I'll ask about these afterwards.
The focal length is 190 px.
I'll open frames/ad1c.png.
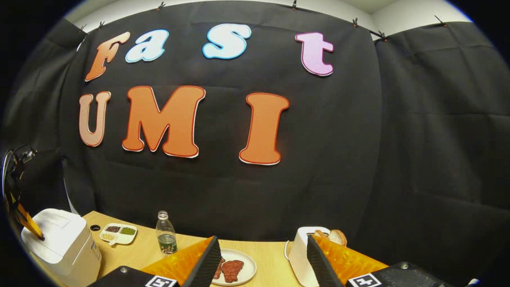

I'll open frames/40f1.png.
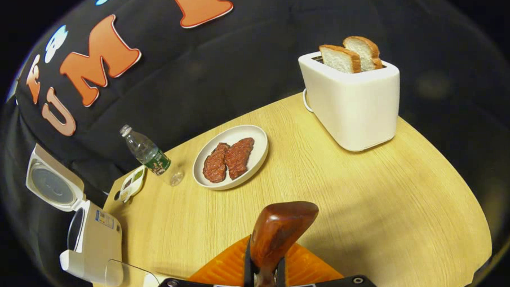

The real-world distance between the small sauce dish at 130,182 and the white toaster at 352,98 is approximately 77 centimetres.
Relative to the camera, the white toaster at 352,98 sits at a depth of 22 centimetres.
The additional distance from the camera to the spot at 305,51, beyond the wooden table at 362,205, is 26 centimetres.
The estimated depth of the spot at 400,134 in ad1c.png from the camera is 59 centimetres.
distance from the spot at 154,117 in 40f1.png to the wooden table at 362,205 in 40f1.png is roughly 67 centimetres
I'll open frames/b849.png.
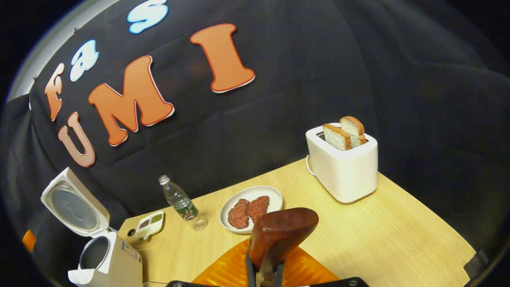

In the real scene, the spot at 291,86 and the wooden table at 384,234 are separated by 59 centimetres, point to point.
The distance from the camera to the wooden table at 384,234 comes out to 25 centimetres.
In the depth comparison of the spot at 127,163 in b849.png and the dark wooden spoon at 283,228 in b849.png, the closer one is the dark wooden spoon at 283,228 in b849.png.
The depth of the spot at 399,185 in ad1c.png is 55 centimetres.
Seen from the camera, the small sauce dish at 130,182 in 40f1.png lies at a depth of 58 centimetres.
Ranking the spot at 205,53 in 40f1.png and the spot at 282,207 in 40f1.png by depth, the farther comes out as the spot at 205,53 in 40f1.png.
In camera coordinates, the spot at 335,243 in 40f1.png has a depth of 19 centimetres.
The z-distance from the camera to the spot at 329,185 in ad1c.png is 71 centimetres.
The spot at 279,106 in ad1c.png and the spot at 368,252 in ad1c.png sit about 84 centimetres from each other.
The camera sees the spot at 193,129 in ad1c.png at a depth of 65 centimetres.
